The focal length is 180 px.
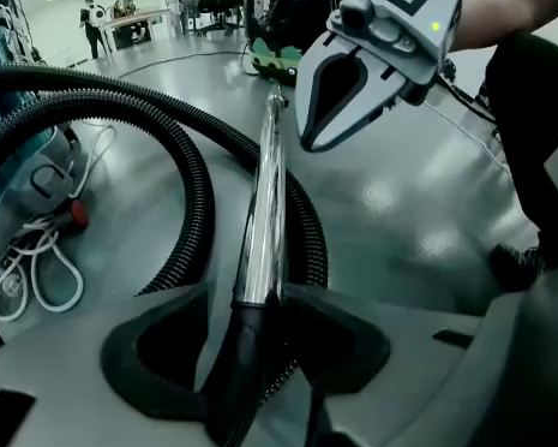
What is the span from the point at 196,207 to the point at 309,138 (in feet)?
0.483

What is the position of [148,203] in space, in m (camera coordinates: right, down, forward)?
(-0.197, -0.026, 0.229)

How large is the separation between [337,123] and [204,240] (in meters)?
0.180

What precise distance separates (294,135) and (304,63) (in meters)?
0.231

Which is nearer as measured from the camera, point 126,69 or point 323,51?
point 323,51

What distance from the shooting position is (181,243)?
0.178 metres

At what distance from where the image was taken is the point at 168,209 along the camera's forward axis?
23.2 centimetres

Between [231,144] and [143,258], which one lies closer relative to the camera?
[143,258]

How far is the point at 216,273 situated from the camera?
0.205 m

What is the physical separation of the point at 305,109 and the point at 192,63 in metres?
0.945

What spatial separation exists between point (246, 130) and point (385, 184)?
1.007 feet

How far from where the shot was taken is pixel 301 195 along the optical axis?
0.791 feet

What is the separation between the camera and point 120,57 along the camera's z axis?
2.868 ft

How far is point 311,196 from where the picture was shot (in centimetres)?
28.7

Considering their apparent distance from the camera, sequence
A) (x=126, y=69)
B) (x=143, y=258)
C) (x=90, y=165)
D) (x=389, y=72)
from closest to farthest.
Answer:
1. (x=389, y=72)
2. (x=143, y=258)
3. (x=90, y=165)
4. (x=126, y=69)

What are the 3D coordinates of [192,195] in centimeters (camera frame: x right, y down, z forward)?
(-10.6, -3.4, 20.5)

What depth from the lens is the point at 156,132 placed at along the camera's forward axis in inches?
7.37

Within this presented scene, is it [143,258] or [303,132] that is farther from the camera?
[143,258]

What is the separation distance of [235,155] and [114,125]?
15.25 inches

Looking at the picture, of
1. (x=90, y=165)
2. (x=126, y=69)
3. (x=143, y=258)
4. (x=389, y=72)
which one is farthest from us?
(x=126, y=69)

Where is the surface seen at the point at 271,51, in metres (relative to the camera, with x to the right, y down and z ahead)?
(0.000, -0.512, 0.403)

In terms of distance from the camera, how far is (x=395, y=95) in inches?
4.58

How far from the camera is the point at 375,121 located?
0.488m
